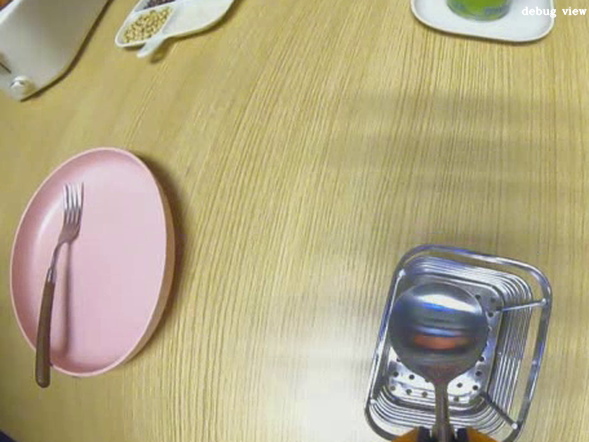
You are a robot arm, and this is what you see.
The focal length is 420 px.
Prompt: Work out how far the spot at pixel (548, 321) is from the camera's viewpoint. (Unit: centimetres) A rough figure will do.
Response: Approximately 23 cm.

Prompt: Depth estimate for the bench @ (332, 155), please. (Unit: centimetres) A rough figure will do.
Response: Approximately 32 cm.

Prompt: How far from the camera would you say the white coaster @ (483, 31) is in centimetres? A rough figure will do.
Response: Approximately 32 cm.

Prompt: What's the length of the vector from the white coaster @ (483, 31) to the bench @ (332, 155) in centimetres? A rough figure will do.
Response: Approximately 19 cm.

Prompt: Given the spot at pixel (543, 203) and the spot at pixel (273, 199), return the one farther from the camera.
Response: The spot at pixel (273, 199).

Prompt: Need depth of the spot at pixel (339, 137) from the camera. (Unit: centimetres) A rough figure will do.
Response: Approximately 33 cm.

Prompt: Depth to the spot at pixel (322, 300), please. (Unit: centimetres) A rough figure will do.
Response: Approximately 29 cm.

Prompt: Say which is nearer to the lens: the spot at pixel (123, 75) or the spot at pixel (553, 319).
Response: The spot at pixel (553, 319).

